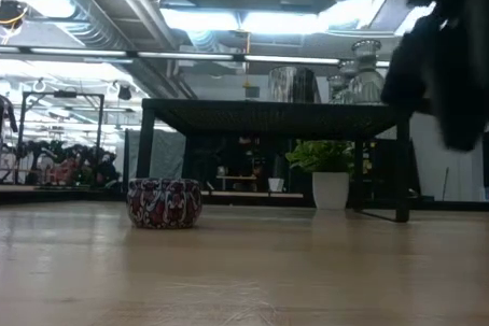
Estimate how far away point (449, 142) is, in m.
0.143
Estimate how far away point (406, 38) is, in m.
0.185
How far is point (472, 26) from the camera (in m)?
0.182
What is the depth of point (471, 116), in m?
0.147
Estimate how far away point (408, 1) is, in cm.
19.9
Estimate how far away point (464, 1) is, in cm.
18.8
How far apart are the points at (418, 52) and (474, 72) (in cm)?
3.0
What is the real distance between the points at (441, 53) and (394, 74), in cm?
4.7
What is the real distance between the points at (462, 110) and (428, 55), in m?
0.041
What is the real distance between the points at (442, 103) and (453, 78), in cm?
2.0
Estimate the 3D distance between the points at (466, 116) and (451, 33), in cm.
6.3
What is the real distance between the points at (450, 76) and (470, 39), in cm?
3.8
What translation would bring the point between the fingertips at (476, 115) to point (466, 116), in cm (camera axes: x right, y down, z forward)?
0.7, -0.2, 2.0
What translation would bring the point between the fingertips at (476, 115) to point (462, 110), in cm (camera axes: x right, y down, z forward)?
0.6, -0.5, 2.2
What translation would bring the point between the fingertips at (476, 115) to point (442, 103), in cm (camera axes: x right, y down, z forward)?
-0.1, -0.8, 2.4
